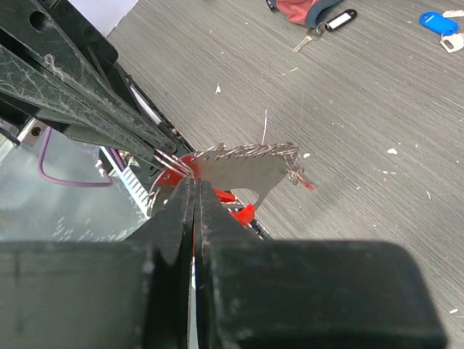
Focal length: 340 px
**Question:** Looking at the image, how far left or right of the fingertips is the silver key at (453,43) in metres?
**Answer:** Right by 0.323 m

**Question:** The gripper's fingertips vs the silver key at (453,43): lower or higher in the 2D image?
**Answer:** Lower

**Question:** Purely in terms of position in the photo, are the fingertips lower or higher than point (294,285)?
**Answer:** Higher

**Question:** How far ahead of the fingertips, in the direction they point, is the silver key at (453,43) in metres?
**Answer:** 0.288 m

